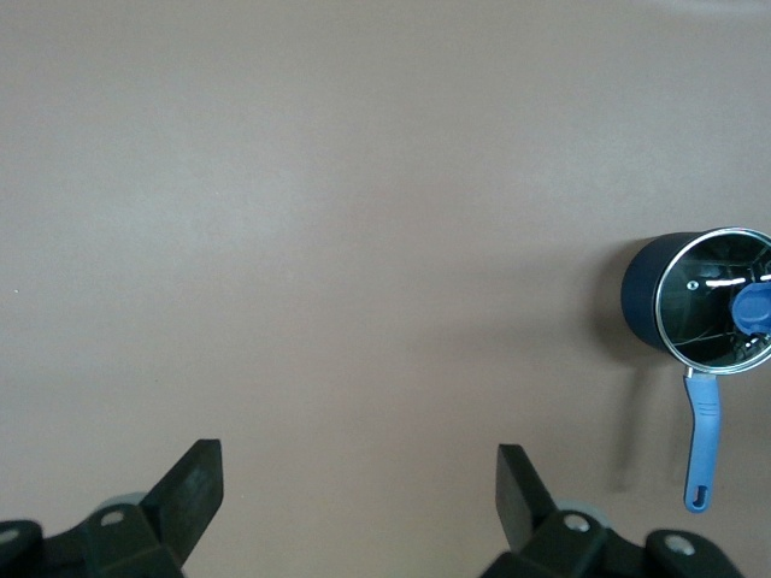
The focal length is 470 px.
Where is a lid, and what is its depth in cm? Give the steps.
Pixel: (716, 282)
Edges: (713, 231), (713, 372)
Size in pixels = 372 - 231 = 141 px
Actual size ≈ 16.8 cm
Distance from the camera = focal length * actual size / size in pixels = 470 * 16.8 / 141 = 56.0 cm
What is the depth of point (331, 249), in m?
0.599
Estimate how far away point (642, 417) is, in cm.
64.3
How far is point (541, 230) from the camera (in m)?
0.606
